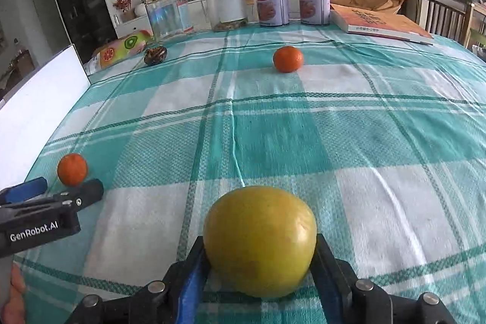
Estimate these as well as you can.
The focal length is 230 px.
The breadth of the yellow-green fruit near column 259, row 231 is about 1.8 in.
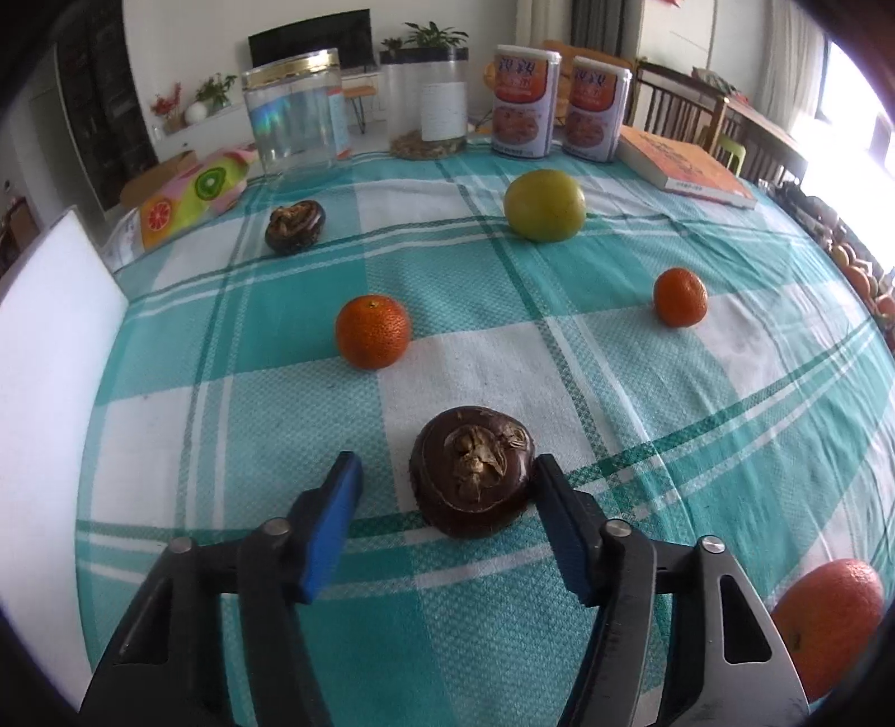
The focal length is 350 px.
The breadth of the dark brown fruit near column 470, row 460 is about 1.5 in.
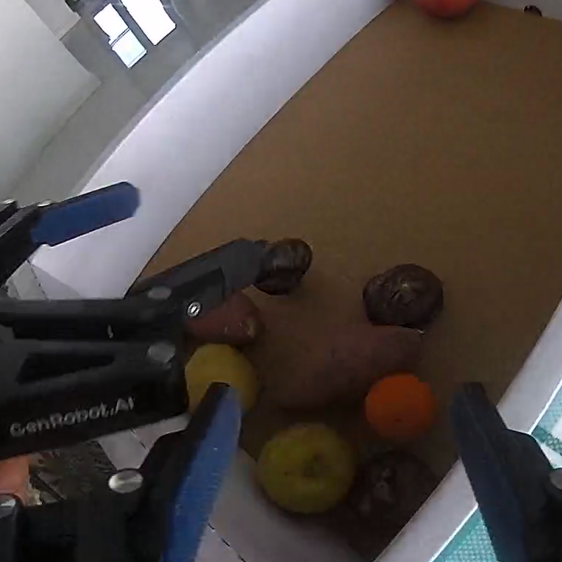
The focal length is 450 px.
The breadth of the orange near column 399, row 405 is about 1.4 in.
